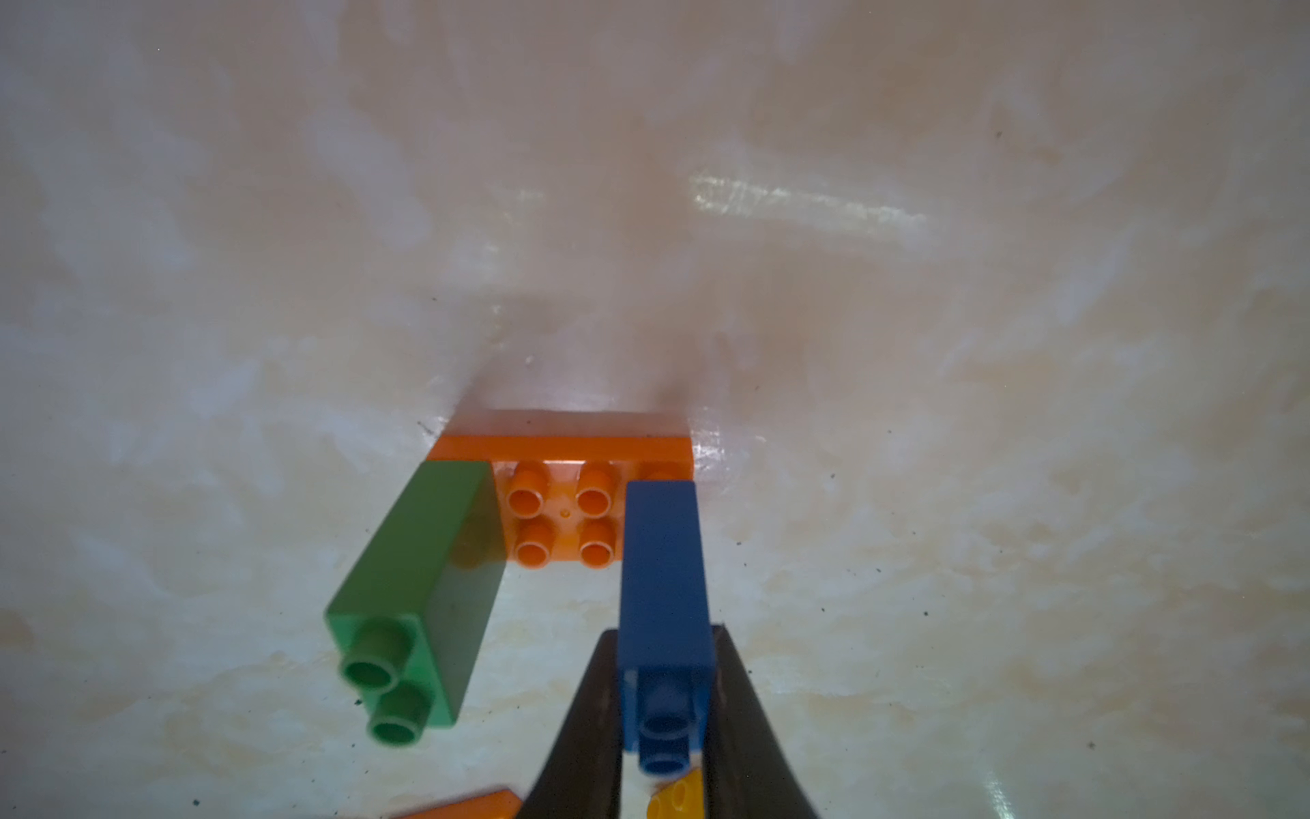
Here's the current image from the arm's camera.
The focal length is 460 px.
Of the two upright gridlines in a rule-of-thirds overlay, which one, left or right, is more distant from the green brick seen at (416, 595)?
Right.
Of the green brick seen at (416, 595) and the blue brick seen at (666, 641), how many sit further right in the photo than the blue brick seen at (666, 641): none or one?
None.
